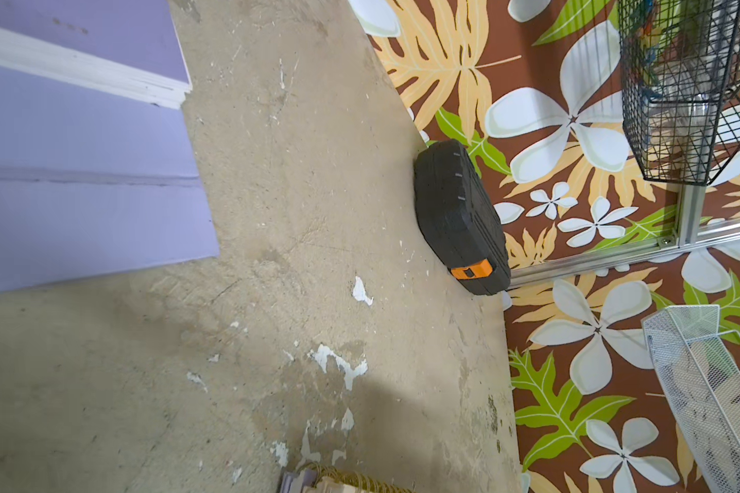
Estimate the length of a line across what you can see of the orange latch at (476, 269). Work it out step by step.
Physical size ≈ 5.5 cm
Endpoints: (454, 276), (491, 266)
Size in pixels = √((491 − 454)² + (276 − 266)²) = 38 px
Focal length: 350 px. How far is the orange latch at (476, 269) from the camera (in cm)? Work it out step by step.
Depth = focal length × physical size ÷ size in pixels = 350 × 5.5 ÷ 38 = 50.7 cm
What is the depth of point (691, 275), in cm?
70.9
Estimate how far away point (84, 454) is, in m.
0.121
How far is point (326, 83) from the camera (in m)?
0.323
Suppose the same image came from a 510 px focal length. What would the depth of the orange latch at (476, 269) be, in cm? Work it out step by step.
Depth = focal length × physical size ÷ size in pixels = 510 × 5.5 ÷ 38 = 73.8 cm
